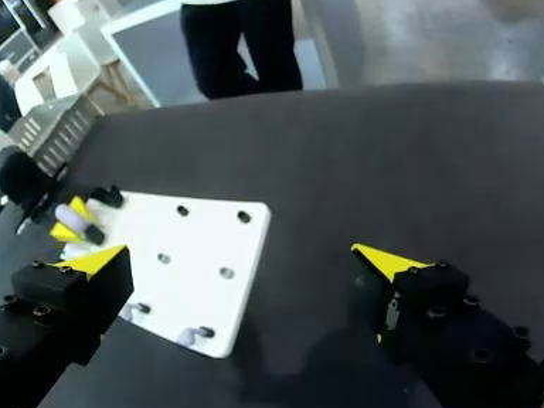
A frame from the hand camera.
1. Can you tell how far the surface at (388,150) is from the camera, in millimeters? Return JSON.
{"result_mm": 293}
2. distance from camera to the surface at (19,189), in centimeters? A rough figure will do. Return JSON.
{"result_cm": 31}
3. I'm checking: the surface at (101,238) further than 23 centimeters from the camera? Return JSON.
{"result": true}
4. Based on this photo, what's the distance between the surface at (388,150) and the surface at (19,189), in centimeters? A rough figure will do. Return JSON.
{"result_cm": 47}
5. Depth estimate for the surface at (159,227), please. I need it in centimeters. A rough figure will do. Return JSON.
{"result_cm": 34}
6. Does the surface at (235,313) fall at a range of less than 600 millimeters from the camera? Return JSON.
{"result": true}
